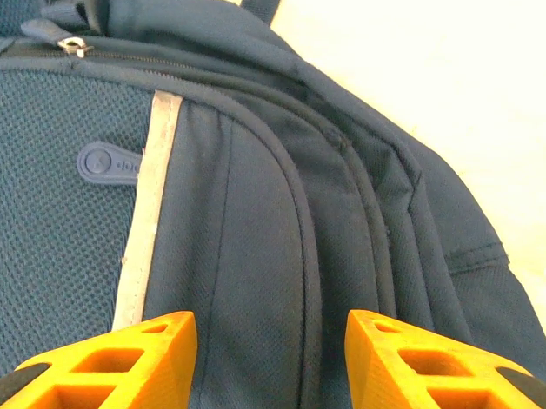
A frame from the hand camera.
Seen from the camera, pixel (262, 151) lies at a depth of 122 mm.
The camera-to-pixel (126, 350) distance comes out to 72 mm.
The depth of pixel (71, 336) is 103 mm.
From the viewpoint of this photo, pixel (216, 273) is 114 mm away.
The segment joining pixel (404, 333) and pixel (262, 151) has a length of 75 mm.
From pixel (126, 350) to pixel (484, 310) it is 130 mm.
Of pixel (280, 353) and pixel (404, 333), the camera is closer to pixel (404, 333).
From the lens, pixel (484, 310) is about 132 mm away.
